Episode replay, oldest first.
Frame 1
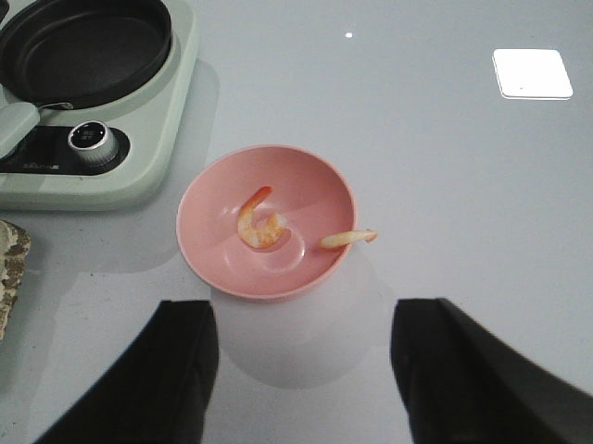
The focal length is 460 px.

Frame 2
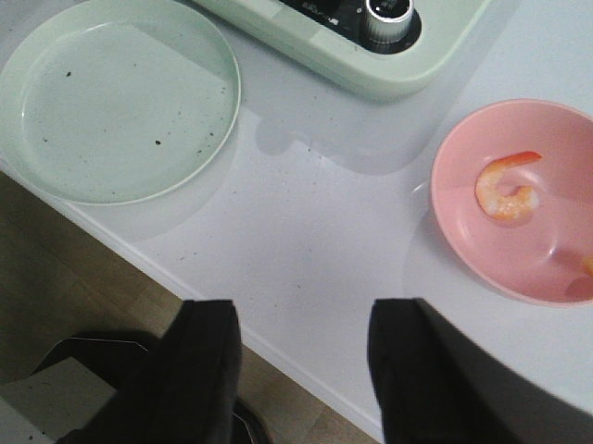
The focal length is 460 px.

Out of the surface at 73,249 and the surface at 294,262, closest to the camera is the surface at 294,262.
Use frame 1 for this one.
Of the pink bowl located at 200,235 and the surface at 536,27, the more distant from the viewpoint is the surface at 536,27.
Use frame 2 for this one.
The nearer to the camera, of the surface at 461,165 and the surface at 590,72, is the surface at 461,165.
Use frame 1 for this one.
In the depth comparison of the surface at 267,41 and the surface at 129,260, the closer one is the surface at 129,260.
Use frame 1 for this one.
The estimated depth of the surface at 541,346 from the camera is 34 centimeters.
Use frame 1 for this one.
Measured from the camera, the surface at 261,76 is 50 centimeters away.
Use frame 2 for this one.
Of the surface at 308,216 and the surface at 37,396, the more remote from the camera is the surface at 37,396.
